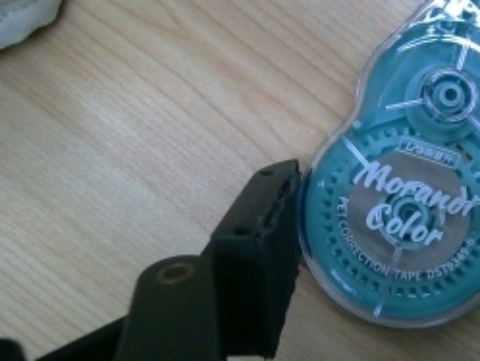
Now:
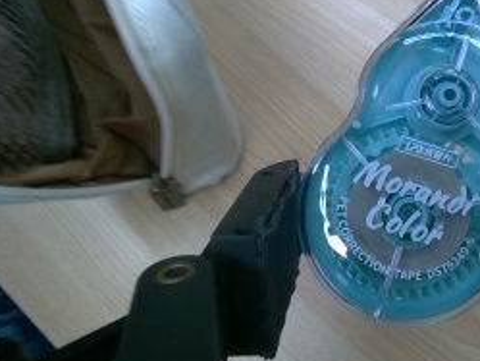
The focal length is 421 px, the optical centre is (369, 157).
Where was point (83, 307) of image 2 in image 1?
out of view
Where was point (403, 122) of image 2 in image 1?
moved
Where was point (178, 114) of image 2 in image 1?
out of view
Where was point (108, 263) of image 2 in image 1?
out of view
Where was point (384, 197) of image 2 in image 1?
moved
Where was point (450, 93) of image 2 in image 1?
moved
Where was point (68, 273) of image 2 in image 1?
out of view
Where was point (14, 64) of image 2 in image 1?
out of view
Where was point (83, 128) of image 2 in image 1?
out of view
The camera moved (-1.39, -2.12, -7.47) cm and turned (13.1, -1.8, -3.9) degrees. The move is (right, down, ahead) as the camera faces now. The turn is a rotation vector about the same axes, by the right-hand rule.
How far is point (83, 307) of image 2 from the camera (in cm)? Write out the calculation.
In image 1: out of view, so can't triangulate
Depth by eye ≈ 18.0 cm
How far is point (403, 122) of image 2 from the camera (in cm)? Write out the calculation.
In image 1: it moved, so can't triangulate
Depth by eye ≈ 9.0 cm
